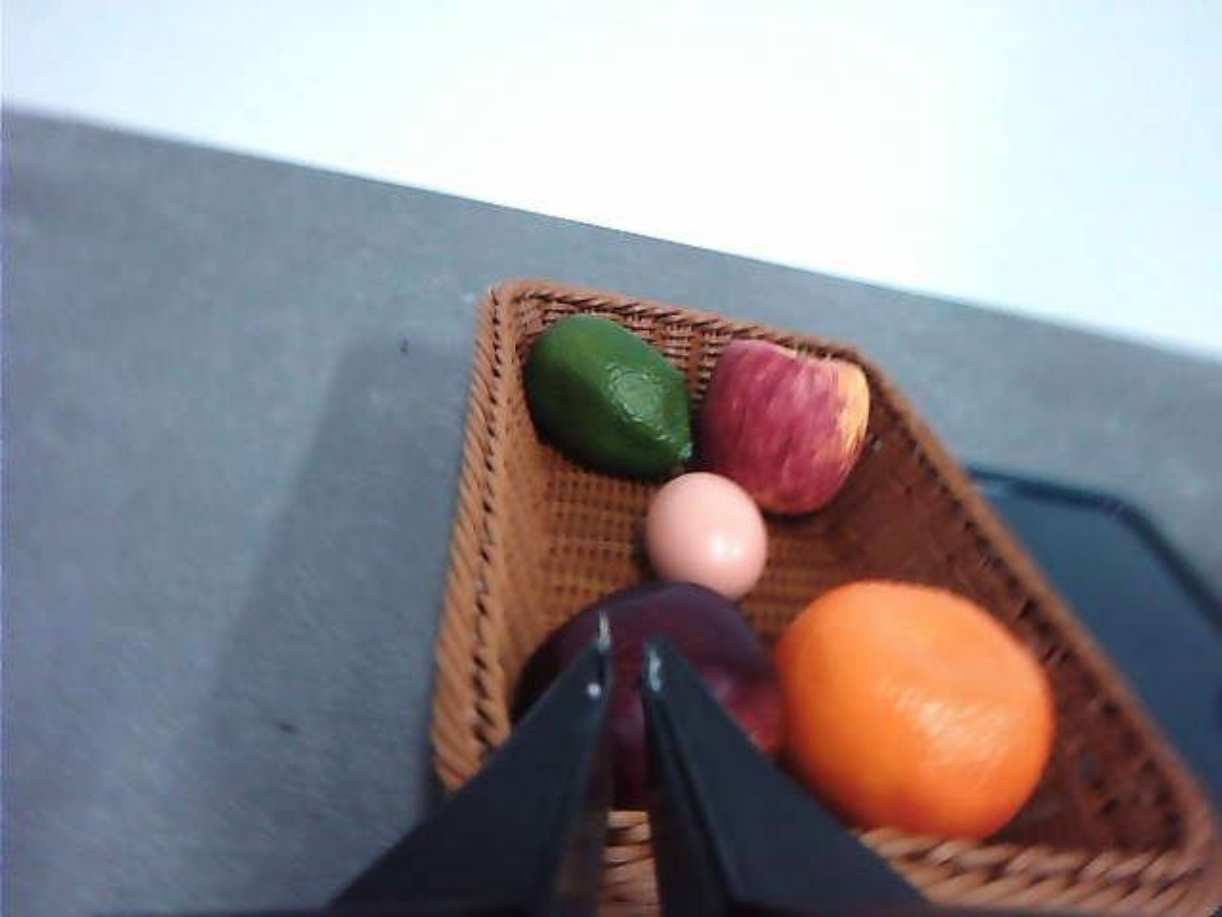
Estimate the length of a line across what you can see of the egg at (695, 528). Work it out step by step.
True size ≈ 4.5 cm
Endpoints: (647, 515), (769, 550)
Apparent size = √((769 − 647)² + (550 − 515)²) = 127 px
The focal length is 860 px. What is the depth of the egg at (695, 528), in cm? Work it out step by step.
Depth = focal length × true size ÷ apparent size = 860 × 4.5 ÷ 127 = 30.5 cm
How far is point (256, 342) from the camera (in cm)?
41.8
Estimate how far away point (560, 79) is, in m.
0.65
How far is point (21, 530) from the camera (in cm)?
28.1
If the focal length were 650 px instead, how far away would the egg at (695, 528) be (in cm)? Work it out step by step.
Depth = focal length × true size ÷ apparent size = 650 × 4.5 ÷ 127 = 23.0 cm
